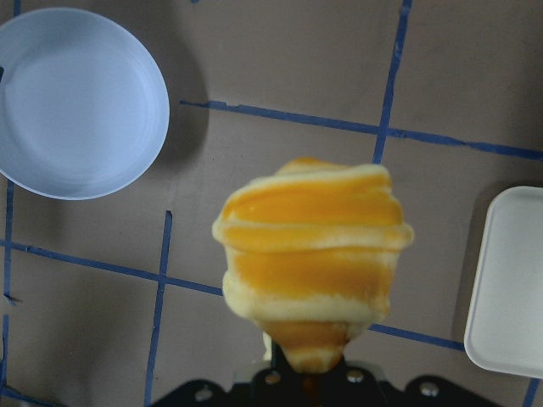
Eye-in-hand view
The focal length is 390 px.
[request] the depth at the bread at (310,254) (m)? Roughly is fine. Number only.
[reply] 0.12
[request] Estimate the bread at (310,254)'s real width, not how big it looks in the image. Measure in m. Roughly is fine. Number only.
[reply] 0.06
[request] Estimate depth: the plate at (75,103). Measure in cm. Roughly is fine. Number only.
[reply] 51
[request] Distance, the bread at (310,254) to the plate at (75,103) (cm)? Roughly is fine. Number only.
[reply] 50
